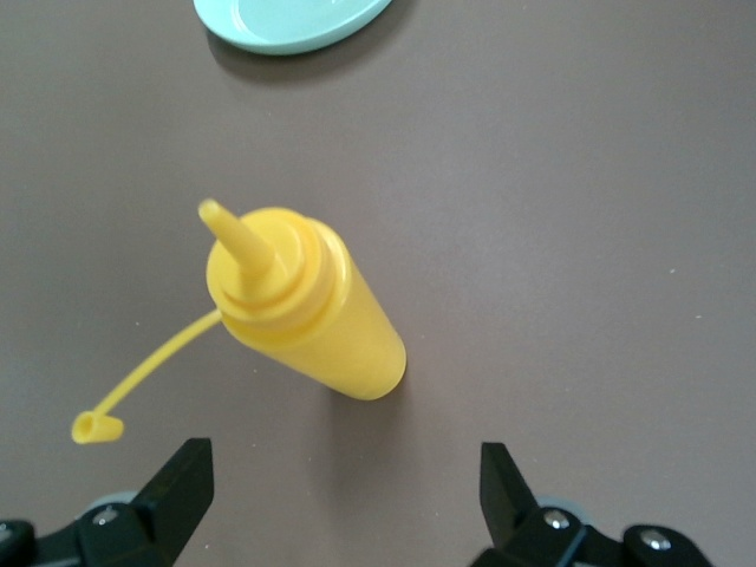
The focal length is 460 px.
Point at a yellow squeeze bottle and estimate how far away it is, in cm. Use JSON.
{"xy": [289, 292], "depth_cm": 13.4}
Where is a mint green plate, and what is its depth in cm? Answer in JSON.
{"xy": [261, 26], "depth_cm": 39.1}
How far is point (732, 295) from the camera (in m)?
0.243
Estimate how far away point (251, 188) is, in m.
0.339
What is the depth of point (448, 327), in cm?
27.1
